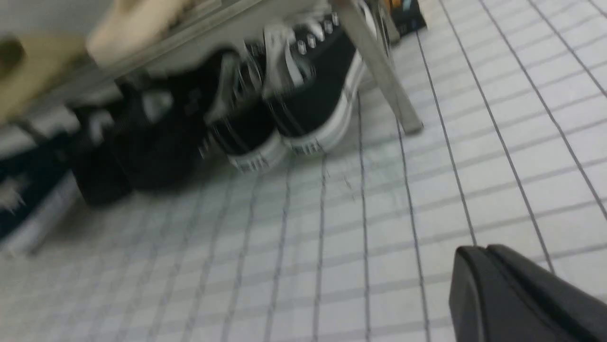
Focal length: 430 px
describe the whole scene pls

The camera is tilted and looking over a floor of pale tiles with dark grout lines. Several dark shoes sit under a light-coloured rack, with more blurry items on the shelf above. A dark piece of what seems to be the gripper shows at the lower right.

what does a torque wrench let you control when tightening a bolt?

How much torque is applied

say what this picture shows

A low view across a white tiled floor with dark, white-soled shoes lined up under a rack.

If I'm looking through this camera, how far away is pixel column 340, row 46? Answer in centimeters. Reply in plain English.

Close to 45.4 centimetres.

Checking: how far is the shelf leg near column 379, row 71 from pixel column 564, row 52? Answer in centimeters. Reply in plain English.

Just about 18.2 centimetres.

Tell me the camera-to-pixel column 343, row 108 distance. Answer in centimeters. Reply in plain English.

45.5 centimetres, roughly.

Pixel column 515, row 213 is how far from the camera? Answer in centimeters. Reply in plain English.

Maybe 34.2 centimetres.

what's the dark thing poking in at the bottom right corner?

It looks like part of the gripper the camera is mounted on.

